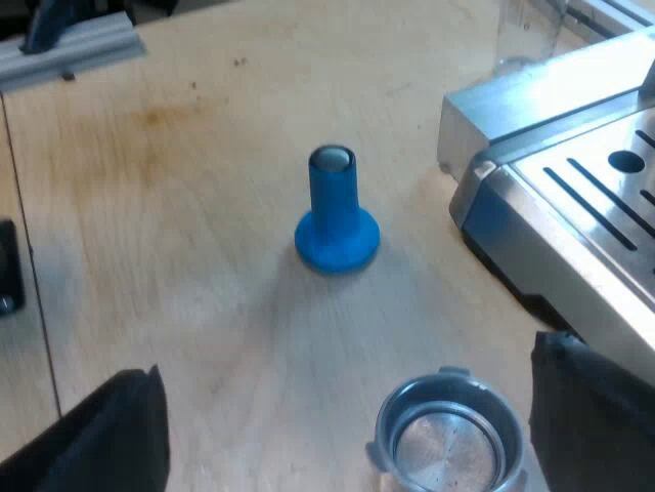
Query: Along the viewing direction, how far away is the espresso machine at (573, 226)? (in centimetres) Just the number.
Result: 30
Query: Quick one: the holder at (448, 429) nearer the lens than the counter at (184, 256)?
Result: yes
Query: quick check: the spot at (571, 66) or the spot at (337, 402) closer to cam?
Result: spot at (337, 402)
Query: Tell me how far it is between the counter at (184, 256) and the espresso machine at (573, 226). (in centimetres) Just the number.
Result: 22
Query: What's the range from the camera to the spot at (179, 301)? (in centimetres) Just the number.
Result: 35
